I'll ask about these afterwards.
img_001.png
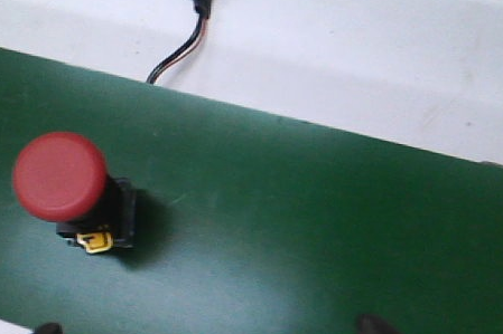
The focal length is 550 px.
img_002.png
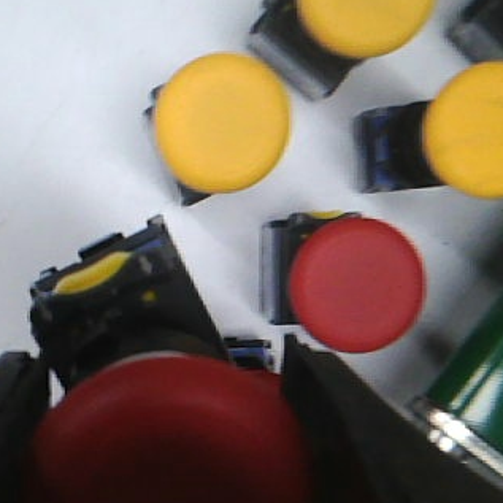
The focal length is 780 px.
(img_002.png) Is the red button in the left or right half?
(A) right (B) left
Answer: (A)
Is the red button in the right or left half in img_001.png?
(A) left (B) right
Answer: (A)
